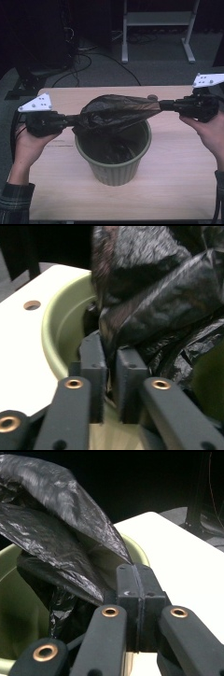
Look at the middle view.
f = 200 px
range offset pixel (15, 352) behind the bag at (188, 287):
30.1 cm
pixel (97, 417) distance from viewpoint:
8.1 cm
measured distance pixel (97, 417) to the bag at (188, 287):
7.0 cm
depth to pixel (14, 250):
144.8 cm
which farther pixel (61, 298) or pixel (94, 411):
Pixel (61, 298)
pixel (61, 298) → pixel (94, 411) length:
15.6 cm
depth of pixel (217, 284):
9.7 cm
